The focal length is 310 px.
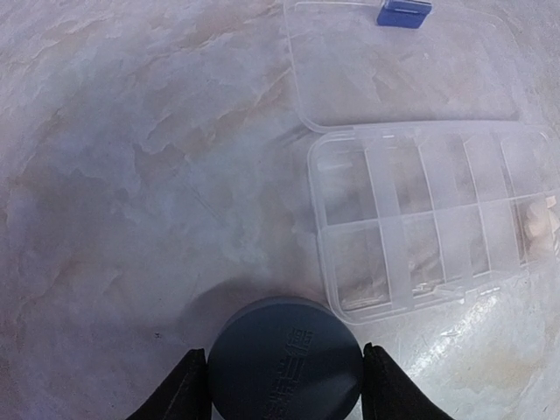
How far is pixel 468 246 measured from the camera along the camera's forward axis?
11.5 centimetres

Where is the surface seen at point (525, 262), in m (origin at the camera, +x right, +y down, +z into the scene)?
(0.118, 0.025, 0.115)

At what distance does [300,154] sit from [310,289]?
52 mm

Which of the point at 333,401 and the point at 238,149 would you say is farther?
the point at 238,149

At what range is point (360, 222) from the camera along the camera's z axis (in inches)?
4.58

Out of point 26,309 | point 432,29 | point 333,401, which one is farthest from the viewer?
point 432,29

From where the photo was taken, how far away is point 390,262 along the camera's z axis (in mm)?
114

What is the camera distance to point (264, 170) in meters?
0.119

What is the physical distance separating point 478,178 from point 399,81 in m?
0.058

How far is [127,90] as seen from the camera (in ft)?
0.411

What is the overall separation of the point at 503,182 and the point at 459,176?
0.028m

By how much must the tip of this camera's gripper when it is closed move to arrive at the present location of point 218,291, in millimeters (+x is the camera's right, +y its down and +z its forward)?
(-24, -21, 16)

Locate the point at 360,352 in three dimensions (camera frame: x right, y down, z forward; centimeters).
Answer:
(2.5, 4.5, 8.9)

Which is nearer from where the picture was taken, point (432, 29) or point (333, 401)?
point (333, 401)

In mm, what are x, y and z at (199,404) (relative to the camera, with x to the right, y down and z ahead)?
(-25, 60, 81)

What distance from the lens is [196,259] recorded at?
0.112m

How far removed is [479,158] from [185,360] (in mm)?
146

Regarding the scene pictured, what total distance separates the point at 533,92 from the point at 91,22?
269 millimetres

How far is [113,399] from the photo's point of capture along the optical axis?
0.099 meters

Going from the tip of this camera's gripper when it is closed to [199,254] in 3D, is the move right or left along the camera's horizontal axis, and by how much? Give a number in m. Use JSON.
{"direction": "left", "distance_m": 0.031}

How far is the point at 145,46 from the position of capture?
130mm

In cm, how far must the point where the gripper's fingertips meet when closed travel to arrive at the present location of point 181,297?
4.5

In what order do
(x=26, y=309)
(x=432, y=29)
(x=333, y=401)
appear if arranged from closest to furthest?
(x=333, y=401) < (x=26, y=309) < (x=432, y=29)

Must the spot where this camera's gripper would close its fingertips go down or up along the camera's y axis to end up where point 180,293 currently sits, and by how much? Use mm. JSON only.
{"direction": "up", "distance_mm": 20}

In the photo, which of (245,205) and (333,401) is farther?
(245,205)

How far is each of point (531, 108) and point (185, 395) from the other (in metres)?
0.213

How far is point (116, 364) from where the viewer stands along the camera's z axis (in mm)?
103
